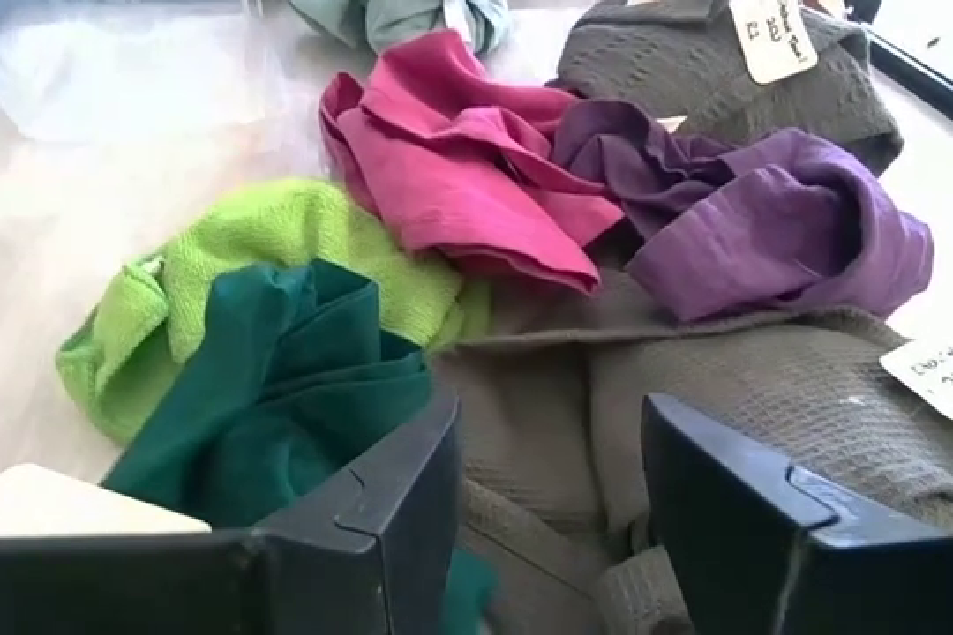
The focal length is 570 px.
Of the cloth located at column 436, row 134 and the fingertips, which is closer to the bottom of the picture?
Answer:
The fingertips
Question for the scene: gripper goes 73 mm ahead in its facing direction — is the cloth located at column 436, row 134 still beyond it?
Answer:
Yes
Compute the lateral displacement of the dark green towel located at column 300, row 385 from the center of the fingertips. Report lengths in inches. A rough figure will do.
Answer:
3 left
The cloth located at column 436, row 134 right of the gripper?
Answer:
No
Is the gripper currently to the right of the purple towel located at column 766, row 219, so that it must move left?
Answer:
No
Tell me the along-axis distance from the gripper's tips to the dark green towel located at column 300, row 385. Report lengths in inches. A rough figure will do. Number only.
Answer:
3
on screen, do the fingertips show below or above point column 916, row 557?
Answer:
Above
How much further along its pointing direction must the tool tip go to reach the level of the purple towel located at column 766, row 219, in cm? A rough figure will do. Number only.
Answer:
12
